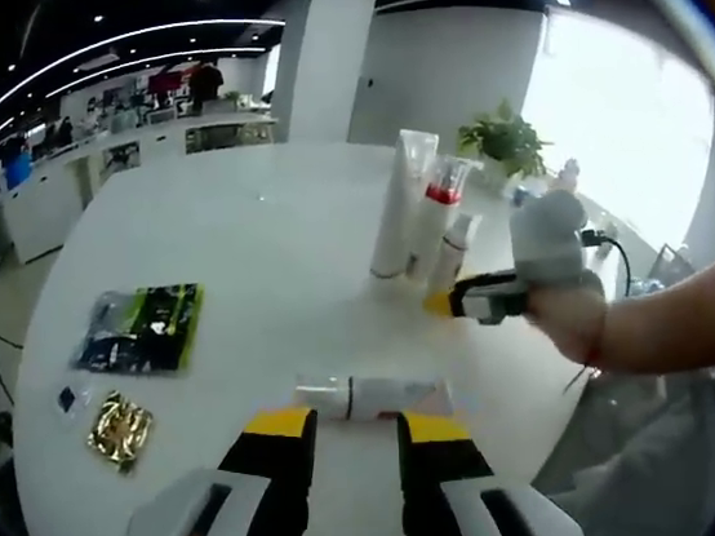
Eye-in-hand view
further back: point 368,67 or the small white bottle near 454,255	point 368,67
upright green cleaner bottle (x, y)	can't see any upright green cleaner bottle
